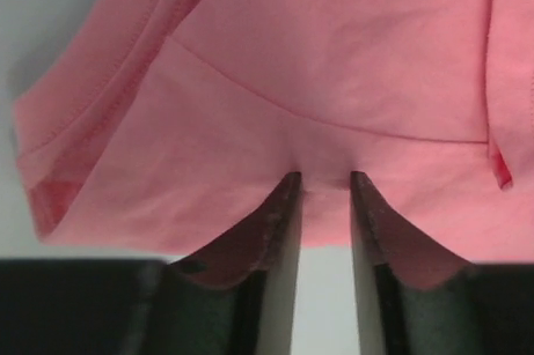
Determine the left-right offset of the pink t-shirt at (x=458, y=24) from the fingertips. Roughly is fine. Don't use digits.
right four centimetres
